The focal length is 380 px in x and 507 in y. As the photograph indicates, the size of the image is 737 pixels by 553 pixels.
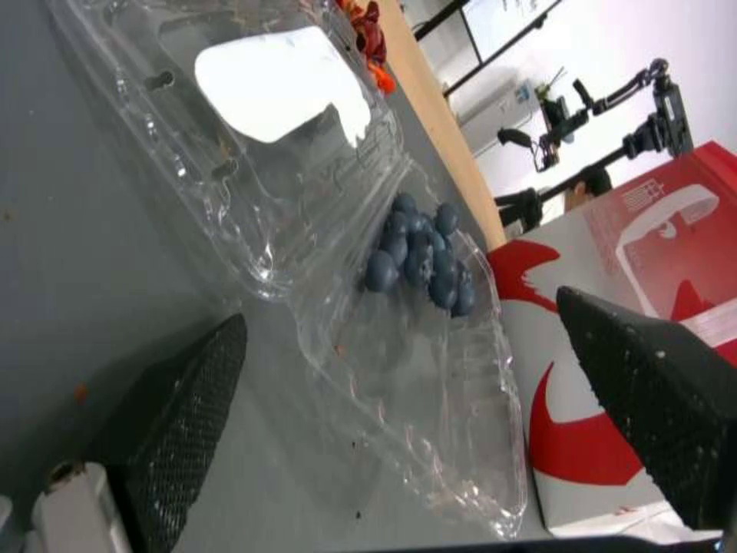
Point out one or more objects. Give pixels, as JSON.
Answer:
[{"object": "lid", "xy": [276, 84]}]

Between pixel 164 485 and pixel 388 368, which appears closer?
pixel 164 485

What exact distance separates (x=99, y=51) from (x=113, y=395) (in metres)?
0.083

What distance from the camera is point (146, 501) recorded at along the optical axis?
2.62 inches

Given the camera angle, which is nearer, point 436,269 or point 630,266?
point 436,269

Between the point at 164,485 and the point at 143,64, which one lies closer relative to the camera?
the point at 164,485

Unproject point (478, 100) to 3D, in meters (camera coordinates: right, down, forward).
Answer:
(0.892, -1.077, 2.990)

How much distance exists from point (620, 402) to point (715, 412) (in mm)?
28

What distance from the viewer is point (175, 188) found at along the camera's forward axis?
12.8 centimetres

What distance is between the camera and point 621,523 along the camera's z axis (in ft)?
1.326

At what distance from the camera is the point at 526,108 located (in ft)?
9.490

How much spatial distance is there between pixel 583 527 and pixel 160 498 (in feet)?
1.455

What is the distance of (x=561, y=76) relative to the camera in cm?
281.8

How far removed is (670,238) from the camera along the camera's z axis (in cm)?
39.8

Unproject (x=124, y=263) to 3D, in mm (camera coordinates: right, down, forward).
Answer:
(-69, -3, 105)

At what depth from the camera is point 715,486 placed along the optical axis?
0.069 meters

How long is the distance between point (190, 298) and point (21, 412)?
4.8cm

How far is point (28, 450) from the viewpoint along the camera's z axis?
78 mm
